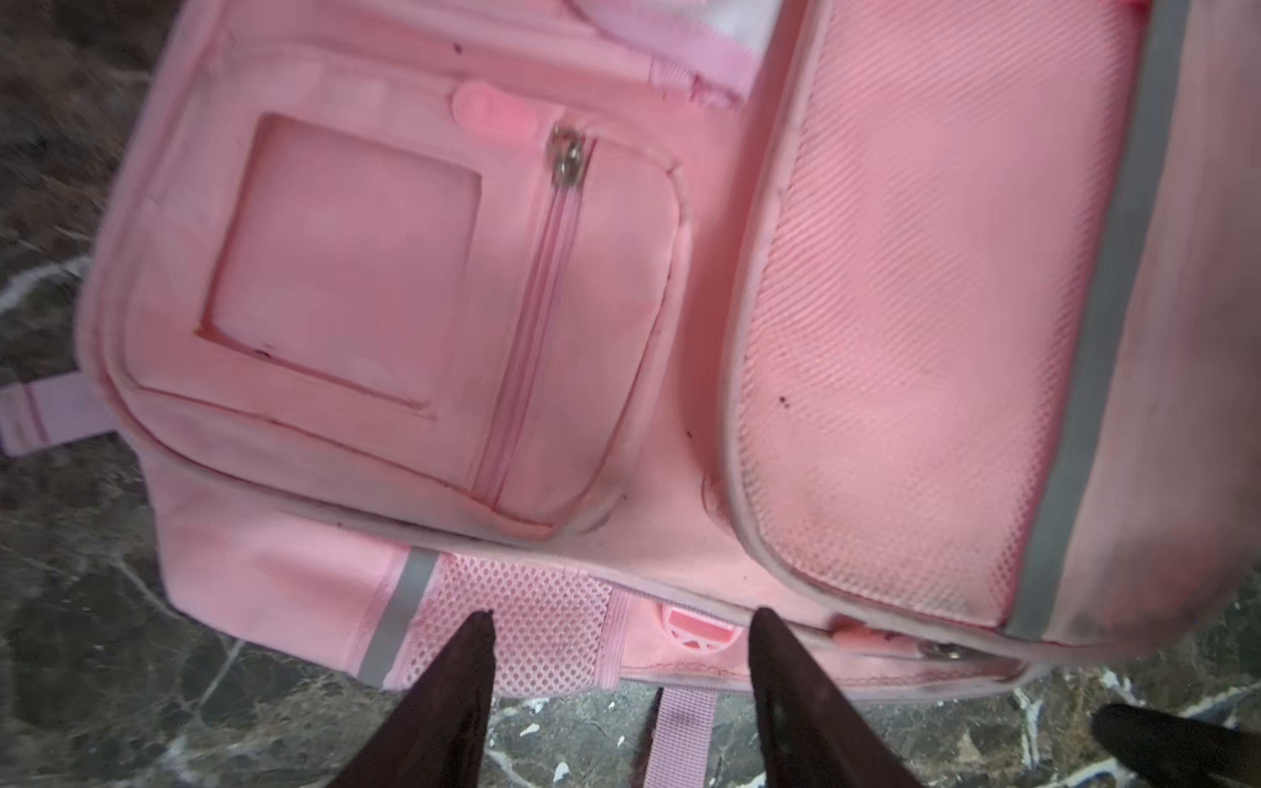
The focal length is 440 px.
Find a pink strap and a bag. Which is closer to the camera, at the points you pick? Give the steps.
Pink strap: at (685, 718), depth ~ 20.7 cm
Bag: at (588, 354), depth ~ 12.4 cm
Comparison: 12.4 < 20.7
Closer to the camera: bag
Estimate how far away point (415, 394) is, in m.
0.131
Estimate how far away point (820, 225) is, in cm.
11.5
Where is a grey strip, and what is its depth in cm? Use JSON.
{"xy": [1084, 436], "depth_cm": 11.5}
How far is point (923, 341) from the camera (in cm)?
11.8
